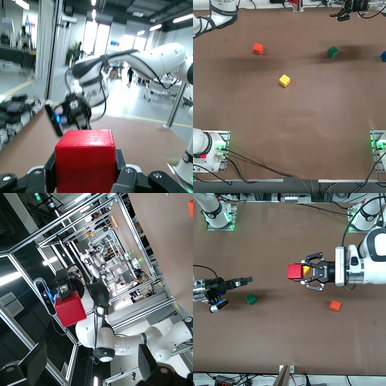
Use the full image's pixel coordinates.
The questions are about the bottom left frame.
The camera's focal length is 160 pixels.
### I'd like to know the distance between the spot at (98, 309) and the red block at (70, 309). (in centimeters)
23.4 cm.

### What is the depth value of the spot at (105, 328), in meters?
0.780 m.

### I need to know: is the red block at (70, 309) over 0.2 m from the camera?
Yes.

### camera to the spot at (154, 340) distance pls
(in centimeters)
84.4 cm.

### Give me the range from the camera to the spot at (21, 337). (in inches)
44.7 in.

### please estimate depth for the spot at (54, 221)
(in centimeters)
135.2 cm.

